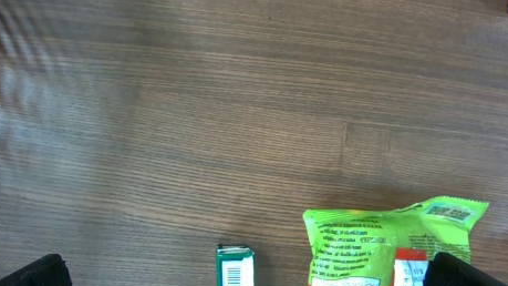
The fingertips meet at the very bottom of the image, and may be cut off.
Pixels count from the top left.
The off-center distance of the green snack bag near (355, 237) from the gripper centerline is seven centimetres right.
